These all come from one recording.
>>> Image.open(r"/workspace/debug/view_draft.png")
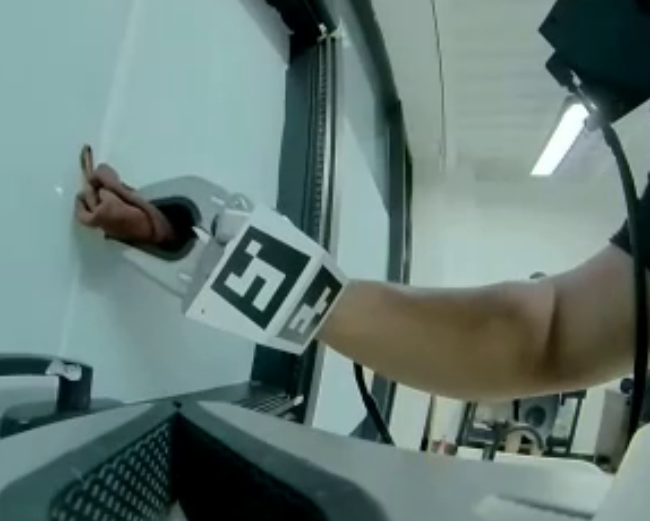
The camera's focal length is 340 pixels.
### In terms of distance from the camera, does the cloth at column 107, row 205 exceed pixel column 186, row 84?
No.

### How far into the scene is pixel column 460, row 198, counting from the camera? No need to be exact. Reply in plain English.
The distance from the camera to pixel column 460, row 198 comes out to 368 cm.

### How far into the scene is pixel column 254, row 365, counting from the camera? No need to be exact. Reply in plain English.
The scene depth at pixel column 254, row 365 is 60 cm.

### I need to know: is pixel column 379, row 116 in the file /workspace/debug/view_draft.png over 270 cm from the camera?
No.

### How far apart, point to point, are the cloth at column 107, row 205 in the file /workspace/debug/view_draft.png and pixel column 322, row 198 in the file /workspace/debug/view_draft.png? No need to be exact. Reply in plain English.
The direct distance between the cloth at column 107, row 205 in the file /workspace/debug/view_draft.png and pixel column 322, row 198 in the file /workspace/debug/view_draft.png works out to 45 cm.

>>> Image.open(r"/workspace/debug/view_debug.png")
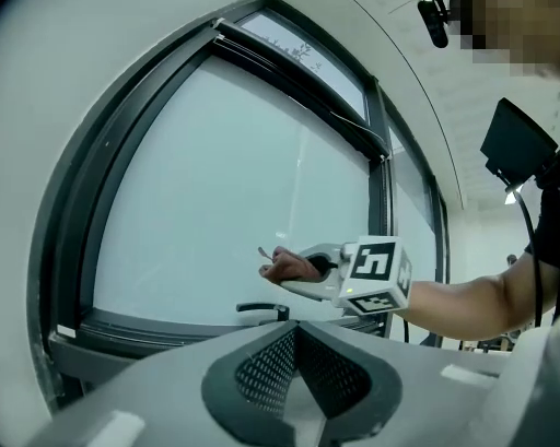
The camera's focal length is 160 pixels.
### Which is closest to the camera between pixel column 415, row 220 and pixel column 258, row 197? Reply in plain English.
Between pixel column 415, row 220 and pixel column 258, row 197, the one that comes first in depth is pixel column 258, row 197.

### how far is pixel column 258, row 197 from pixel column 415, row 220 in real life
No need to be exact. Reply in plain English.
Going straight from pixel column 415, row 220 to pixel column 258, row 197 covers 131 cm.

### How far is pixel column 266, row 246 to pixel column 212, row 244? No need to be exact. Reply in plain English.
From pixel column 266, row 246 to pixel column 212, row 244 it is 13 cm.

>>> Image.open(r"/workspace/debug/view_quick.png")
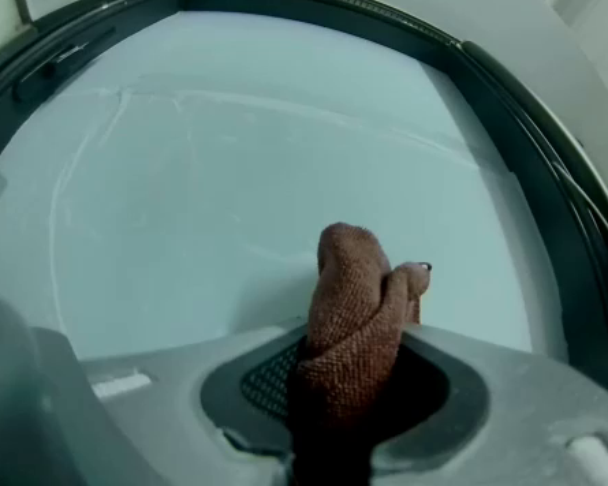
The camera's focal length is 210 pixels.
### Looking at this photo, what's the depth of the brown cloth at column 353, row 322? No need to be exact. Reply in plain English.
The scene depth at the brown cloth at column 353, row 322 is 8 cm.

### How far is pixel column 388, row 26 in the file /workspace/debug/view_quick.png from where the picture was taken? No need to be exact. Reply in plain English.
The range from the camera to pixel column 388, row 26 in the file /workspace/debug/view_quick.png is 30 cm.

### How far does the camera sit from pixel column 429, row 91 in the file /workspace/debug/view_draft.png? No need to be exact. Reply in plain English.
The distance from the camera to pixel column 429, row 91 in the file /workspace/debug/view_draft.png comes out to 240 cm.

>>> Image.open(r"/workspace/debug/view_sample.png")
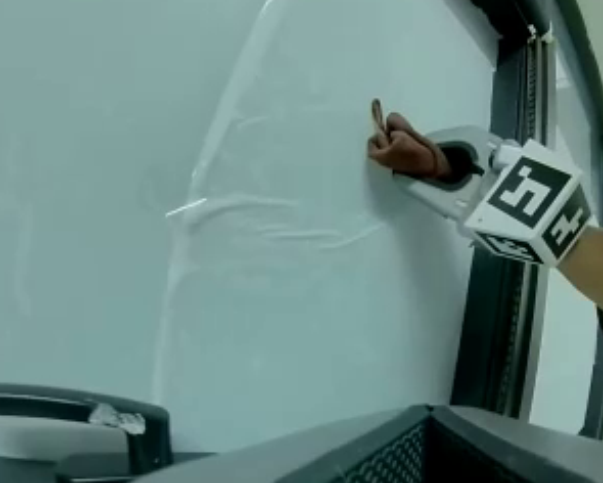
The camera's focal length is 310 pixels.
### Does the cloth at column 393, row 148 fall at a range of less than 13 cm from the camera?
No.

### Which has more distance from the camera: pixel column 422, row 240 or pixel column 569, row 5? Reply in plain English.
Of pixel column 569, row 5 and pixel column 422, row 240, the one with the larger depth is pixel column 569, row 5.

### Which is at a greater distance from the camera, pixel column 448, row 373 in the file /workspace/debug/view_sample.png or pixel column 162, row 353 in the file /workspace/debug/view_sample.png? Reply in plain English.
Between pixel column 448, row 373 in the file /workspace/debug/view_sample.png and pixel column 162, row 353 in the file /workspace/debug/view_sample.png, the greater distance from the camera belongs to pixel column 448, row 373 in the file /workspace/debug/view_sample.png.

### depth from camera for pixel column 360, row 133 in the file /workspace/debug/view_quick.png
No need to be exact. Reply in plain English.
Pixel column 360, row 133 in the file /workspace/debug/view_quick.png sits 19 cm from the camera.

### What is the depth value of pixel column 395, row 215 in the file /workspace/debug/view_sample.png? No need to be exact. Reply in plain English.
Looking through the camera, pixel column 395, row 215 in the file /workspace/debug/view_sample.png is about 35 cm away.

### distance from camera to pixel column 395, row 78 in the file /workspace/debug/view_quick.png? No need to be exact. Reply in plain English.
Relative to the camera, pixel column 395, row 78 in the file /workspace/debug/view_quick.png sits at a depth of 26 cm.

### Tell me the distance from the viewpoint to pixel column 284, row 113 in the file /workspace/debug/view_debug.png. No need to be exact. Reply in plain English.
Looking through the camera, pixel column 284, row 113 in the file /workspace/debug/view_debug.png is about 52 cm away.

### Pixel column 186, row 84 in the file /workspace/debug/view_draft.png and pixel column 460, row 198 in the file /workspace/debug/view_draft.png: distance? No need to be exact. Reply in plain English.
Pixel column 186, row 84 in the file /workspace/debug/view_draft.png and pixel column 460, row 198 in the file /workspace/debug/view_draft.png are 367 cm apart.

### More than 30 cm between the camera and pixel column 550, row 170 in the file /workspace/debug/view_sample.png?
No.

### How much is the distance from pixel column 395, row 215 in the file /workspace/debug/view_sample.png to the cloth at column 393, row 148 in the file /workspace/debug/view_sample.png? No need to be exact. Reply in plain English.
The segment joining pixel column 395, row 215 in the file /workspace/debug/view_sample.png and the cloth at column 393, row 148 in the file /workspace/debug/view_sample.png has a length of 9 cm.

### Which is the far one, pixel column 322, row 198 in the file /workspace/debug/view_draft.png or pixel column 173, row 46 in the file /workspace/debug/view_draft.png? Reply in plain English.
Comparing pixel column 173, row 46 in the file /workspace/debug/view_draft.png and pixel column 322, row 198 in the file /workspace/debug/view_draft.png, the more distant object is pixel column 322, row 198 in the file /workspace/debug/view_draft.png.

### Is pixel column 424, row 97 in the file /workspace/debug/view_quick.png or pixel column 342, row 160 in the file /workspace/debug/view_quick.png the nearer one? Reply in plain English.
Comparing pixel column 424, row 97 in the file /workspace/debug/view_quick.png with pixel column 342, row 160 in the file /workspace/debug/view_quick.png, the nearer to the camera is pixel column 342, row 160 in the file /workspace/debug/view_quick.png.

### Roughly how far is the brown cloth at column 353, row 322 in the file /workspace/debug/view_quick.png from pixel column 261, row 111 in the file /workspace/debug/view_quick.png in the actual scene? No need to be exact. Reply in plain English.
The direct distance between the brown cloth at column 353, row 322 in the file /workspace/debug/view_quick.png and pixel column 261, row 111 in the file /workspace/debug/view_quick.png works out to 20 cm.

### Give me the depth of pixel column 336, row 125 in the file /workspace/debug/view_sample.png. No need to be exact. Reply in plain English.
The scene depth at pixel column 336, row 125 in the file /workspace/debug/view_sample.png is 31 cm.

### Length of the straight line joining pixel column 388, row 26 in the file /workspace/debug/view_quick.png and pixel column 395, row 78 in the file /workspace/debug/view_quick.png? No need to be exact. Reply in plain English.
In the real scene, pixel column 388, row 26 in the file /workspace/debug/view_quick.png and pixel column 395, row 78 in the file /workspace/debug/view_quick.png are separated by 24 cm, point to point.

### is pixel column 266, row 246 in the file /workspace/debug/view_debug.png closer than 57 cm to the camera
Yes.

